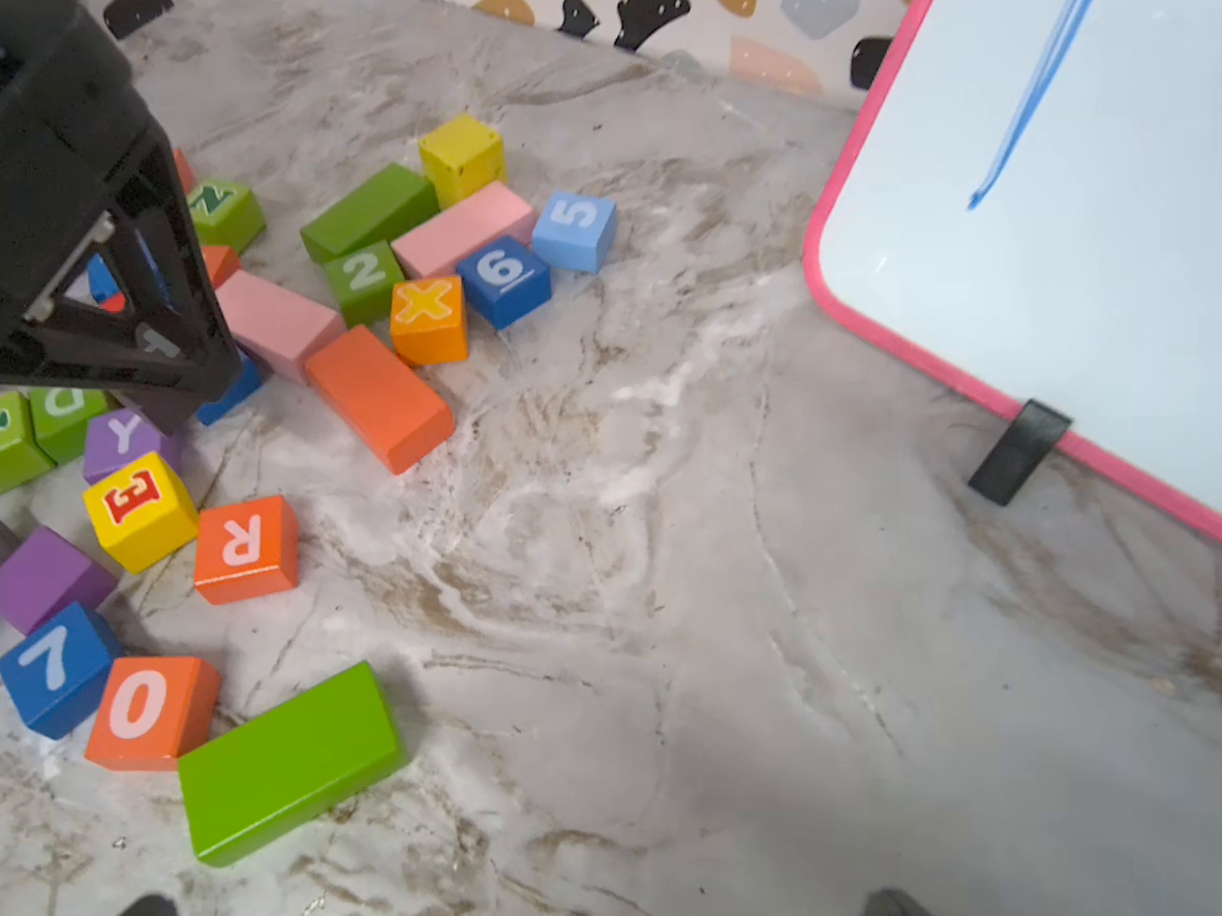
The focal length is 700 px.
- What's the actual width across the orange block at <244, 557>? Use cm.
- Around 3.4 centimetres.
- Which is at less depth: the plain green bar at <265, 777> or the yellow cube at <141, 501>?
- The plain green bar.
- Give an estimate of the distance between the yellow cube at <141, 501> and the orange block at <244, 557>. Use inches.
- Around 1.8 inches.
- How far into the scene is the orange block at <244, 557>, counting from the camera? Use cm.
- Around 23.4 centimetres.
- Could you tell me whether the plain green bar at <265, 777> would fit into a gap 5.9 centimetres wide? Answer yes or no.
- Yes.
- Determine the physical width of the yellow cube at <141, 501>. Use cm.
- Around 3.3 centimetres.
